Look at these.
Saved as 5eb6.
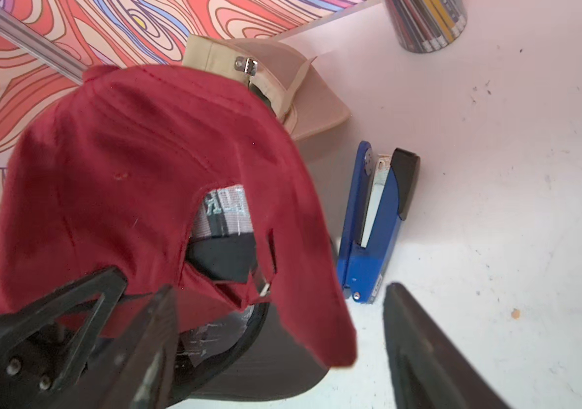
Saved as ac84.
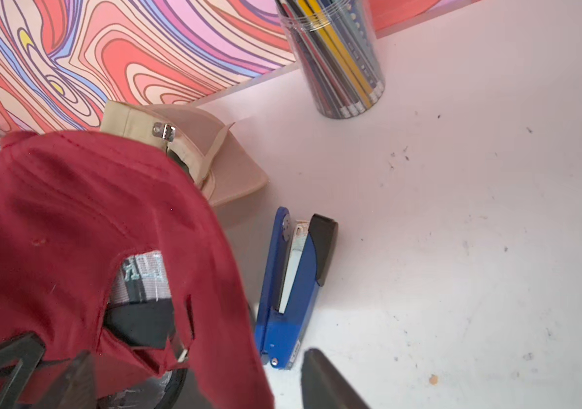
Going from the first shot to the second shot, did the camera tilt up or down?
Up.
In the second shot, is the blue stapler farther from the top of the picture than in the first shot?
Yes.
